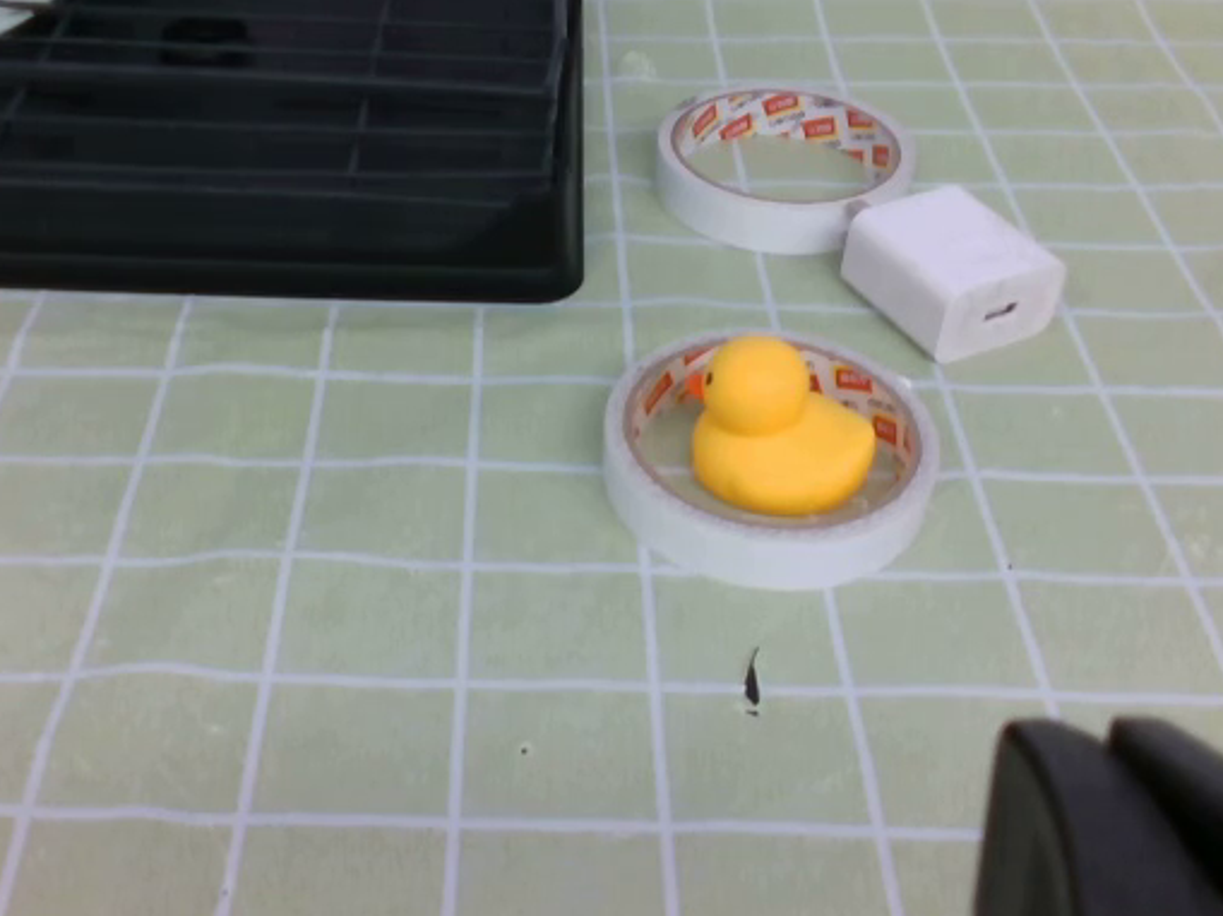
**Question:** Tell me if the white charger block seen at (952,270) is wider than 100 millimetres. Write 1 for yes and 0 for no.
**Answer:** 0

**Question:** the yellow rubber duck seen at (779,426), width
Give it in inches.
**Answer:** About 2.0 inches, judging by the image.

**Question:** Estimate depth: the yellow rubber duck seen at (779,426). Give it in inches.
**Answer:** Approximately 16.0 inches.

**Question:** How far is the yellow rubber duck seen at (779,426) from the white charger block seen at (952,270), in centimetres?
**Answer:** It's about 9.4 centimetres.

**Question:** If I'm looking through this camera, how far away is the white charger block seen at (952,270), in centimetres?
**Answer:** Around 45.7 centimetres.

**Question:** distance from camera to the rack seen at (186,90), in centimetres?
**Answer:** Around 52.8 centimetres.

